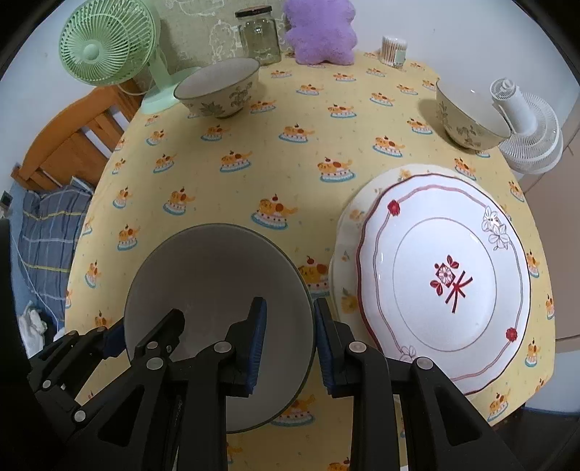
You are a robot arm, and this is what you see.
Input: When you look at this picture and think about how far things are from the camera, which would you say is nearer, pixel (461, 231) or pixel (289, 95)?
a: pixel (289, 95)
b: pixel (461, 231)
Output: b: pixel (461, 231)
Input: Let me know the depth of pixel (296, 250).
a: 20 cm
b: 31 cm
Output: a: 20 cm
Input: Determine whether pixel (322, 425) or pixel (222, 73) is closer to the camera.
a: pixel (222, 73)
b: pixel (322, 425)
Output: b: pixel (322, 425)
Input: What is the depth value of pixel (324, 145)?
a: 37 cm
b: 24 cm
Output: b: 24 cm
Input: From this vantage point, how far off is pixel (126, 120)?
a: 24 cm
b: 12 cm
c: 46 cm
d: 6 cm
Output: c: 46 cm
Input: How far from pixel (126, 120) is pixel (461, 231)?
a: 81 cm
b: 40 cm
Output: a: 81 cm
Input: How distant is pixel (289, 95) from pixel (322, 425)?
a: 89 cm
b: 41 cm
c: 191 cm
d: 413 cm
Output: b: 41 cm
